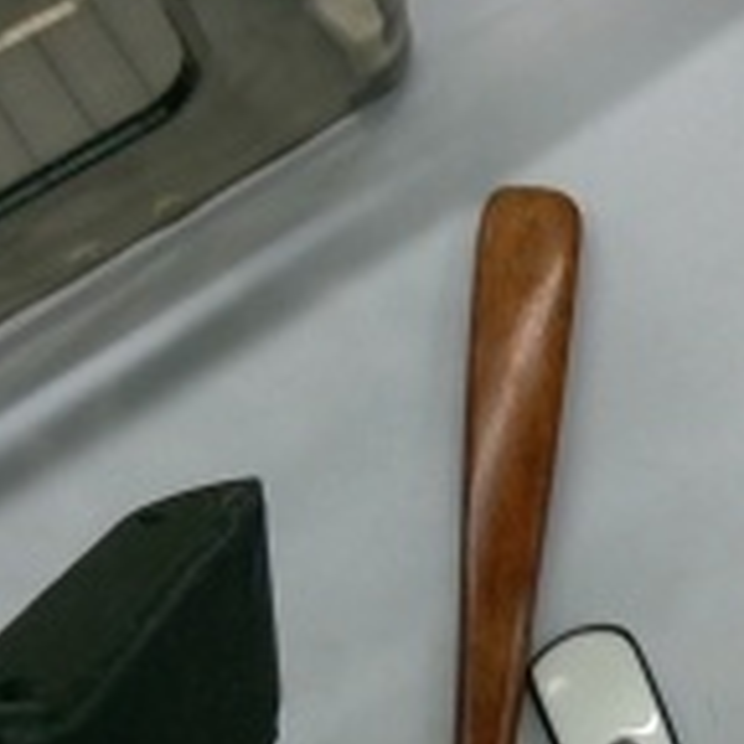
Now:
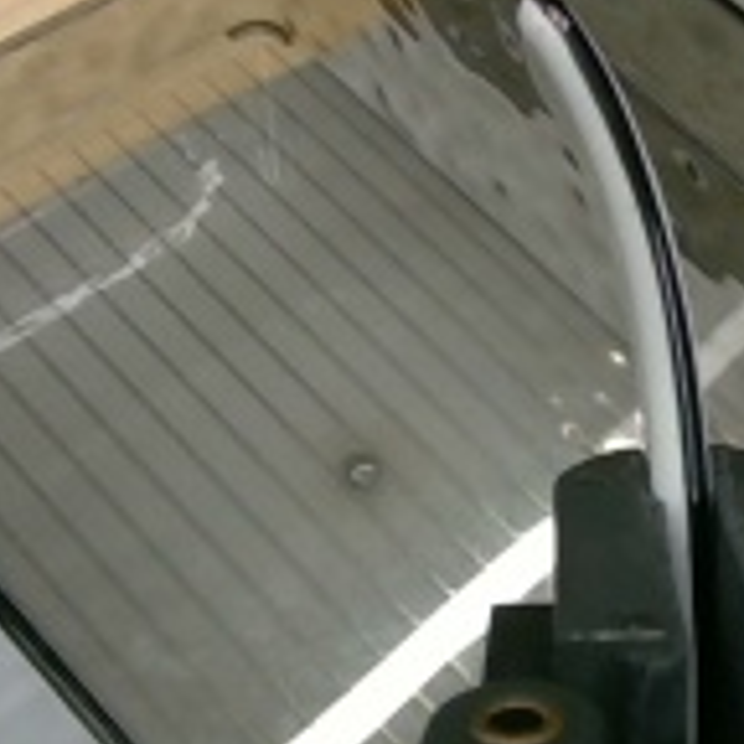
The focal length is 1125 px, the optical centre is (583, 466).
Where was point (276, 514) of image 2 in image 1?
out of view
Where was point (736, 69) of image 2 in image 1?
out of view
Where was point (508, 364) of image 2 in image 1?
out of view
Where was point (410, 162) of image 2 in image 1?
out of view
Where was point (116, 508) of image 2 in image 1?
out of view
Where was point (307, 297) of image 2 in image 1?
out of view
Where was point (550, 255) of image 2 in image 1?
out of view
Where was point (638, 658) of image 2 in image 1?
on the gripper
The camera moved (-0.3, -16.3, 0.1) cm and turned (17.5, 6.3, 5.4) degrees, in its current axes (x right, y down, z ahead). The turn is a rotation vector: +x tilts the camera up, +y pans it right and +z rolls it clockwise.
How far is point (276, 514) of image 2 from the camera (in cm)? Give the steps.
Match in image 1: out of view, so can't triangulate
Estimated depth ~ 25.3 cm
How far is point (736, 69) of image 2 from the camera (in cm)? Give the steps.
Match in image 1: out of view, so can't triangulate
Estimated depth ~ 25.0 cm
